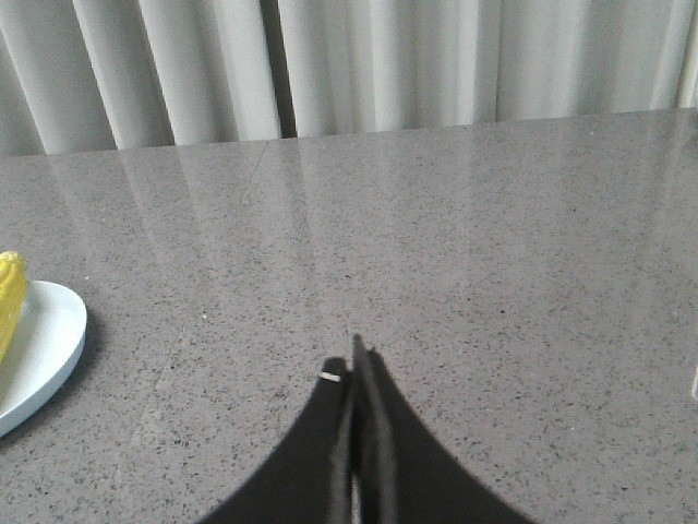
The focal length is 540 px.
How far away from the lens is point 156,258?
0.498 metres

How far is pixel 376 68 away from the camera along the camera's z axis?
28.24 inches

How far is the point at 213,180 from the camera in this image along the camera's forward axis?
0.646 meters

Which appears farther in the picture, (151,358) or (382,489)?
(151,358)

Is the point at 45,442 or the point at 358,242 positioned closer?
the point at 45,442

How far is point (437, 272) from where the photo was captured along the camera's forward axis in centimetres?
43.9

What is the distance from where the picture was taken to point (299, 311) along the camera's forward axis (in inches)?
16.09

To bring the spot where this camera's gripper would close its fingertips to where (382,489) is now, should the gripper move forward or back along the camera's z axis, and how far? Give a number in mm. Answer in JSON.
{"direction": "back", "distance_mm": 49}

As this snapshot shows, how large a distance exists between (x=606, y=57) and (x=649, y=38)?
52mm

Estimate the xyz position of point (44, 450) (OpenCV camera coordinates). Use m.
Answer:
(-0.176, 0.117, 0.316)

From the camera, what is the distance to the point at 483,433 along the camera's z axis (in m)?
0.299

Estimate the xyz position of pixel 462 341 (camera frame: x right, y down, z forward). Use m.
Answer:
(0.080, 0.062, 0.366)

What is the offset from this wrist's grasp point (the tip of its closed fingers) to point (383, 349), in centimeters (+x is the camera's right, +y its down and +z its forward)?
(2.3, 3.6, 24.9)

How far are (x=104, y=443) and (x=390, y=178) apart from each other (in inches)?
15.72

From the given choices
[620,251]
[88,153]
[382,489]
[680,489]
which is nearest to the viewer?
[382,489]

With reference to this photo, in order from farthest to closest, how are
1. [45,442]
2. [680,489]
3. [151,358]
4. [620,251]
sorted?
[620,251] > [151,358] > [45,442] > [680,489]

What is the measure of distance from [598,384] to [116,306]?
0.357m

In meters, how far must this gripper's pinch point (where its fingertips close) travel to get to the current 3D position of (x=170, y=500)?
0.213

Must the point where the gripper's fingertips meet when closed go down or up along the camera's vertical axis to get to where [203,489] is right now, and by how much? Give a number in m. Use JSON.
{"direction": "down", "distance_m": 0.094}

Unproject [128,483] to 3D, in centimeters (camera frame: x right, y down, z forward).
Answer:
(-11.7, 12.6, 29.2)

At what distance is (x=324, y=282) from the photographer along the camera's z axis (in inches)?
17.35

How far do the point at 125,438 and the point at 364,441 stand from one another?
0.918 feet

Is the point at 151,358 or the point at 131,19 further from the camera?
the point at 131,19

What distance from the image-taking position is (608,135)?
2.172 ft

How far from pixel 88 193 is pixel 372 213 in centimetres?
35.1

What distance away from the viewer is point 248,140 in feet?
2.551

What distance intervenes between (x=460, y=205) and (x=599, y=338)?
21.3 centimetres
